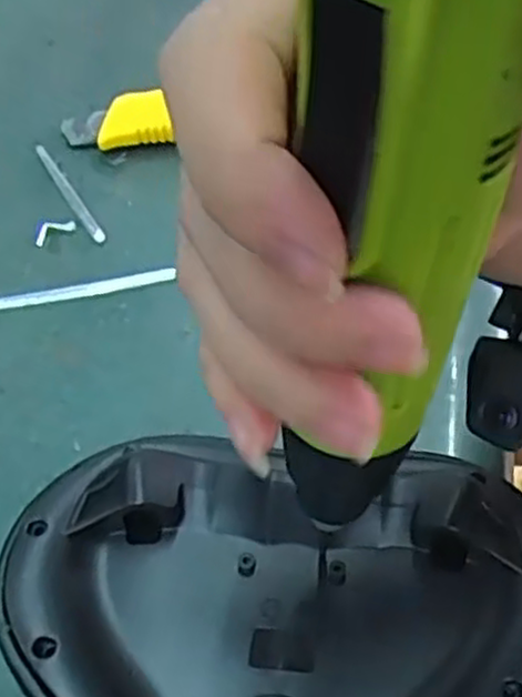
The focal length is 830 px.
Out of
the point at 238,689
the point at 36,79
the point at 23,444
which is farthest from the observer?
the point at 36,79

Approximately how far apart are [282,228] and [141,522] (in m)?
0.193

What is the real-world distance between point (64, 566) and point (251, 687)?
7.5 cm

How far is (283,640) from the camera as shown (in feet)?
0.906

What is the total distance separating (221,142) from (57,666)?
0.637 feet

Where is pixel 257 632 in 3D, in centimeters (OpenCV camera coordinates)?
(-0.1, 9.6, 27.7)

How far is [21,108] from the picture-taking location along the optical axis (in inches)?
19.26

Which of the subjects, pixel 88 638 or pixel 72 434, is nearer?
pixel 88 638

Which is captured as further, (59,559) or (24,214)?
(24,214)

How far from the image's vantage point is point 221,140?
130 millimetres

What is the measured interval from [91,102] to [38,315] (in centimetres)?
14.4

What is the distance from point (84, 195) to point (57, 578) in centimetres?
23.4

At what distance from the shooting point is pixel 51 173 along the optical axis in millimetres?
461

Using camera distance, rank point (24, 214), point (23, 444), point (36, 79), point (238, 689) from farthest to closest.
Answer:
point (36, 79) > point (24, 214) > point (23, 444) > point (238, 689)

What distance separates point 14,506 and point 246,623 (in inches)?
5.11

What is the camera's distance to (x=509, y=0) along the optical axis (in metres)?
0.115

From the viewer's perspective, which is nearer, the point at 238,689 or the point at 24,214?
the point at 238,689

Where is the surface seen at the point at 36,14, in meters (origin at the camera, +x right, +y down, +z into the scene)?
(-0.138, -0.206, 0.537)

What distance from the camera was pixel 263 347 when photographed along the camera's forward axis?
15.8 cm

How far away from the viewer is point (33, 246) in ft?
1.440

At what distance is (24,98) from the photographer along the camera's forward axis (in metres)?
0.493

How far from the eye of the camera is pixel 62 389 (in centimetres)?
39.3

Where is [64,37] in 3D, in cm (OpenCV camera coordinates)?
(-11.8, -18.9, 52.4)
